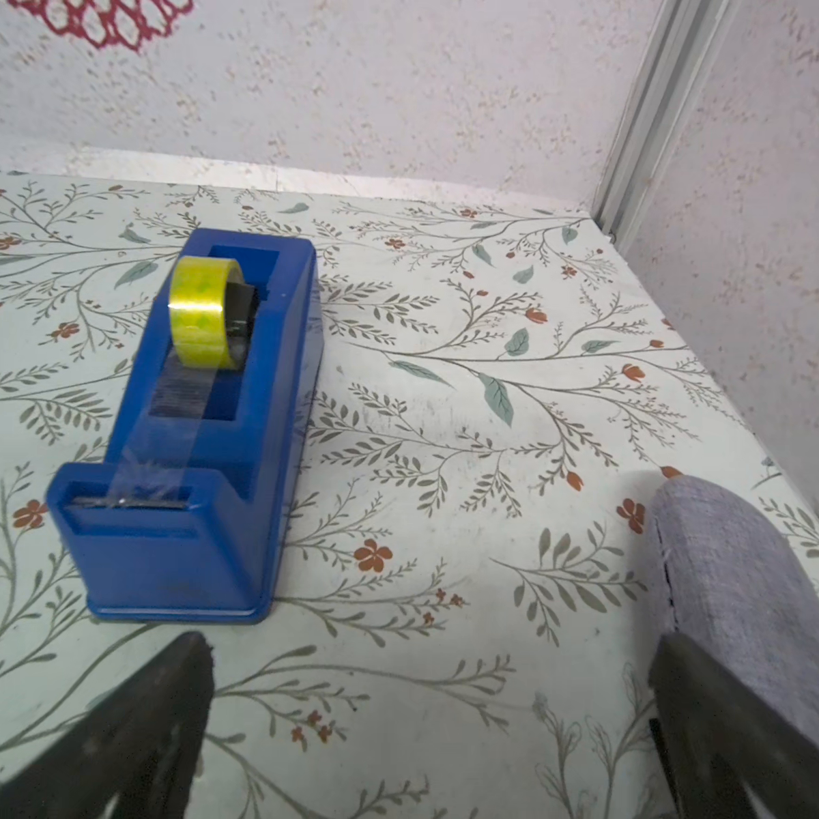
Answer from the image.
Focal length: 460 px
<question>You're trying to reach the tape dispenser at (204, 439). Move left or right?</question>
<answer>left</answer>
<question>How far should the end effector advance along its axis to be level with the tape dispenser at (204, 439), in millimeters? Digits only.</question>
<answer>73</answer>
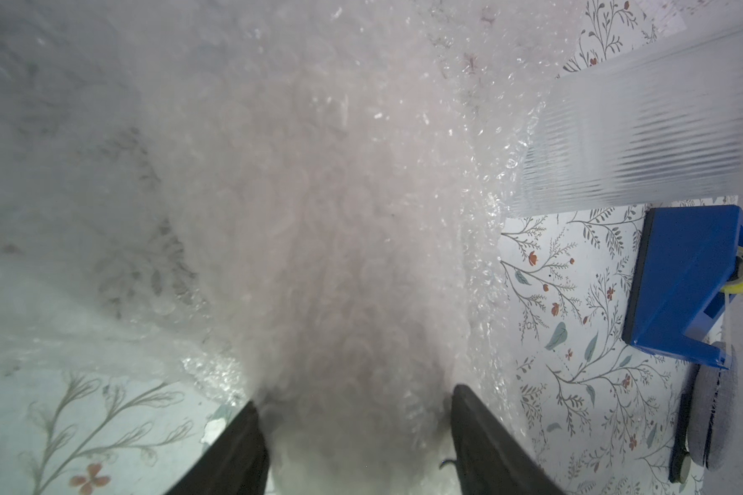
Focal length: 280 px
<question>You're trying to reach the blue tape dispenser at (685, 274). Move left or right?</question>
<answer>right</answer>
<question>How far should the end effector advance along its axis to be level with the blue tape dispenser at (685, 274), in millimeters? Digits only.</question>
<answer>178</answer>
